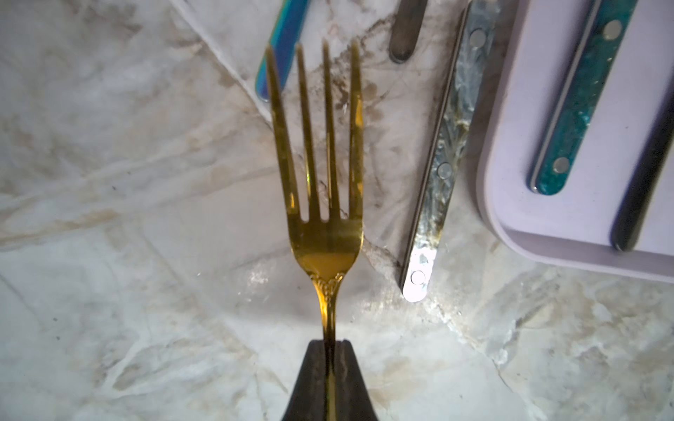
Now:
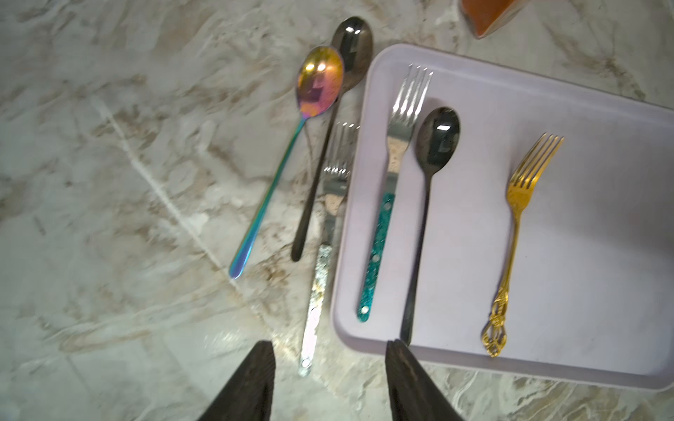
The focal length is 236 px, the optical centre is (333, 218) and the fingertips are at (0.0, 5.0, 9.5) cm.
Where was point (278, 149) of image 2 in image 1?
out of view
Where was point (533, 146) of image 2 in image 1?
out of view
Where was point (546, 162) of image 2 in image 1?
out of view
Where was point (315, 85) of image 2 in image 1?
out of view
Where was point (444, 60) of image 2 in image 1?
out of view
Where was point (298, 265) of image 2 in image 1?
[406, 73]
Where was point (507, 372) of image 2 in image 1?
out of view
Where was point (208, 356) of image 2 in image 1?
[229, 261]
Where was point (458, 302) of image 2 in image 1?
out of view
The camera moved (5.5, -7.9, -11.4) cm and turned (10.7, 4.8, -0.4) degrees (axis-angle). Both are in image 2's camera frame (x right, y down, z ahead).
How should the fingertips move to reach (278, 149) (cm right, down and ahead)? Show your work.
Same point in image 1: out of view, so can't triangulate
Depth by eye ≈ 22.2 cm
Right of the camera ≈ -5.2 cm
Down from the camera ≈ -6.1 cm
Offset = (right, down, depth) − fingertips = (-5.2, -6.1, 22.2) − (0.0, 5.0, 9.5) = (-5.2, -11.1, 12.7) cm
If I closed now, would that point be between the fingertips? no
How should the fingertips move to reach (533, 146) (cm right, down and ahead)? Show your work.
Same point in image 1: out of view, so can't triangulate
Depth by eye ≈ 23.4 cm
Right of the camera ≈ 19.9 cm
Down from the camera ≈ -6.7 cm
Offset = (right, down, depth) − fingertips = (19.9, -6.7, 23.4) − (0.0, 5.0, 9.5) = (19.9, -11.7, 13.9) cm
If I closed now, would that point be between the fingertips? no
